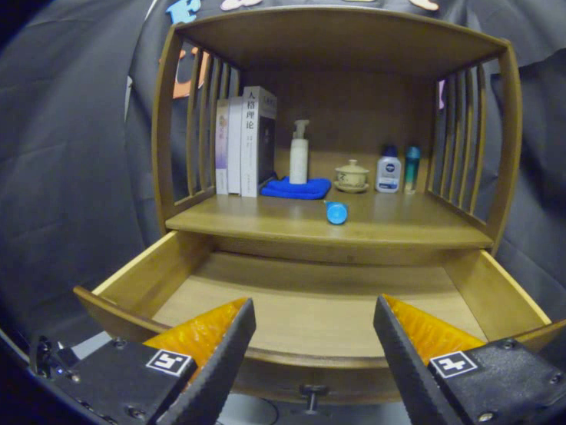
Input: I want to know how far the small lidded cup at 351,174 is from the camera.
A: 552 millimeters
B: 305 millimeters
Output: A: 552 millimeters
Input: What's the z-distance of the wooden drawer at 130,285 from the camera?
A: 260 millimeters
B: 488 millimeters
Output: A: 260 millimeters
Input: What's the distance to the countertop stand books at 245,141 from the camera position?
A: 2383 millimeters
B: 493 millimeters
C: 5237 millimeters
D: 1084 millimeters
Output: B: 493 millimeters
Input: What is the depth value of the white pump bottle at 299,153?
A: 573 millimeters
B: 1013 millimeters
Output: A: 573 millimeters
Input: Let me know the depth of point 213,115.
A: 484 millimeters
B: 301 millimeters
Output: A: 484 millimeters
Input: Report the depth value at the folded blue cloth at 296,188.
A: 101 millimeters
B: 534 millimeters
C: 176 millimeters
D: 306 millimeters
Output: B: 534 millimeters
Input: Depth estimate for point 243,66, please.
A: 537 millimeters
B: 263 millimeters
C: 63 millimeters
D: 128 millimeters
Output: A: 537 millimeters
